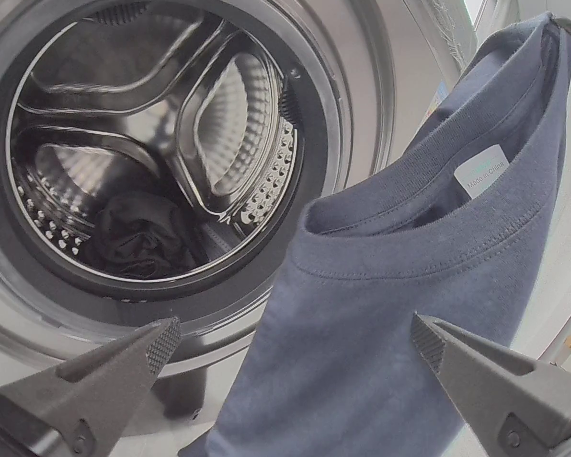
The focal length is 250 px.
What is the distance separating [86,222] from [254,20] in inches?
18.61

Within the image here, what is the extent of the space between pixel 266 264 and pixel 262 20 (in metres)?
0.241

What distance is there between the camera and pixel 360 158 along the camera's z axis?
0.255 m

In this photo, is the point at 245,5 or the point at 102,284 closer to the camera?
the point at 245,5

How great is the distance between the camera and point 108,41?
0.265 meters

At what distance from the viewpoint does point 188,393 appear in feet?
1.090

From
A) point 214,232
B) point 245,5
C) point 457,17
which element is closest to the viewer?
point 245,5

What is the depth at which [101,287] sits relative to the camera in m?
0.238

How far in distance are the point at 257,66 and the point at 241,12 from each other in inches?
13.41

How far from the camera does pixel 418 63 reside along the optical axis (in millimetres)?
210

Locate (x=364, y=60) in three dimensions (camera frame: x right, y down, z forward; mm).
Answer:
(71, -150, 186)

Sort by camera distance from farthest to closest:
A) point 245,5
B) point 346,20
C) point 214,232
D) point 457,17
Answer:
point 214,232
point 457,17
point 346,20
point 245,5

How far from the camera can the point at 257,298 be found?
0.281m

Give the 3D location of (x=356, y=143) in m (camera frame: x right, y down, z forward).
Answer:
(0.073, -0.086, 0.240)

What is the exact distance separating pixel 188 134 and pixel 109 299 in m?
0.294

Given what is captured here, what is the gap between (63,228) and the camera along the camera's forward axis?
14.32 inches

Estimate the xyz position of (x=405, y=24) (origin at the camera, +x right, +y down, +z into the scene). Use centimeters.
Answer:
(11.6, -19.2, 17.4)

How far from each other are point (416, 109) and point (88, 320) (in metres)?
0.412

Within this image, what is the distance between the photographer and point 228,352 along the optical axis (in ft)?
1.027

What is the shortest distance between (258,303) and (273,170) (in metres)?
0.303

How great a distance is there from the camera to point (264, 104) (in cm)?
46.5

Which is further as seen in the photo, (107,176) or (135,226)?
(107,176)

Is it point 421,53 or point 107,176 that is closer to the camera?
point 421,53
